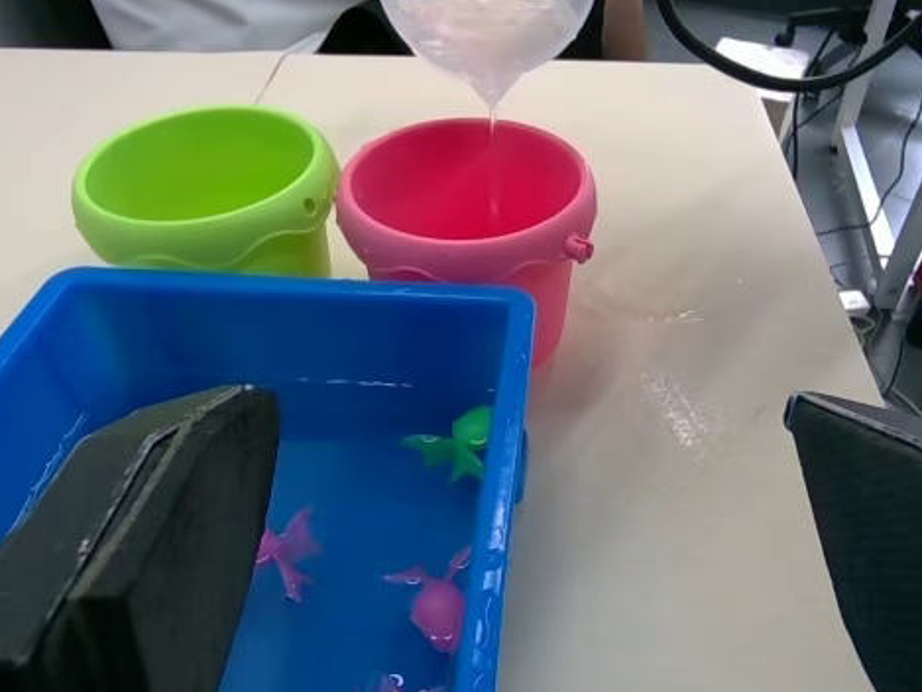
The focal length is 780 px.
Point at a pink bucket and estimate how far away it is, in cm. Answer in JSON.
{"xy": [417, 213], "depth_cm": 39.8}
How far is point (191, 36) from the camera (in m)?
0.931
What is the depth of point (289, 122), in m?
0.404
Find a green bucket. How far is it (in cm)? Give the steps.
Pixel: (164, 199)
Opposite edges: (76, 179), (333, 194)
Size in pixels = sqrt((333 - 76)^2 + (194 - 179)^2) = 257 px
Physical size: about 11.8 cm
Depth = focal length * physical size / size in pixels = 780 * 11.8 / 257 = 35.8 cm
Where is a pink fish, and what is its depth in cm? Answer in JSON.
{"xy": [439, 608], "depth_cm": 27.2}
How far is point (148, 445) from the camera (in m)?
0.070
